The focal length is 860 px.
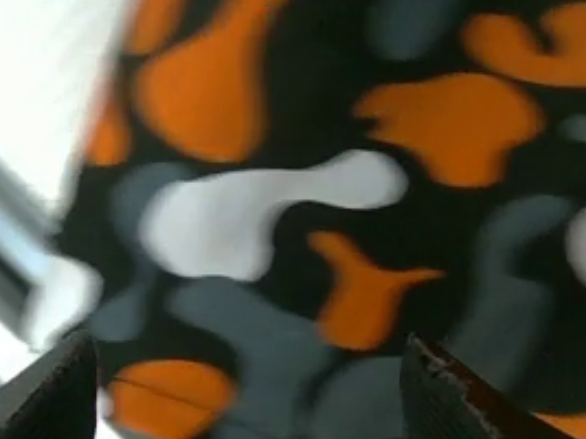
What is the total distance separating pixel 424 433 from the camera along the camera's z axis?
0.132 metres

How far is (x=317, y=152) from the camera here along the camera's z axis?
7.39 inches

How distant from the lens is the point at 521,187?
0.620ft

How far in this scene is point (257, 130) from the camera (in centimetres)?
18.3

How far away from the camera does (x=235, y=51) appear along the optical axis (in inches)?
6.97

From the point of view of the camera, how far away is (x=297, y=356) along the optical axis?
0.194 meters

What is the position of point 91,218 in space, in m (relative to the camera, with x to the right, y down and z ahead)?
(-0.045, -0.001, 0.189)

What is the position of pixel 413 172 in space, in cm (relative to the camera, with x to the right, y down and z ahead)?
(2.6, -1.1, 19.0)

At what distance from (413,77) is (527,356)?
6.3 cm

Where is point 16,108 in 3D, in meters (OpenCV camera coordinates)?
(-0.068, -0.028, 0.212)

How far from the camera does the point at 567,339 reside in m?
0.177

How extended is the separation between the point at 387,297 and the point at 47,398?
98mm

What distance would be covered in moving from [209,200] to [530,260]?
2.76 inches

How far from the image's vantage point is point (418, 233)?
7.54 inches

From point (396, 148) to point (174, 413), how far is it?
7.9 cm

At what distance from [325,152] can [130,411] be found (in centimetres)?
7.5

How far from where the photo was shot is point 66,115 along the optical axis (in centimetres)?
21.1

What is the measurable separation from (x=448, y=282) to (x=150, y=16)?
85mm
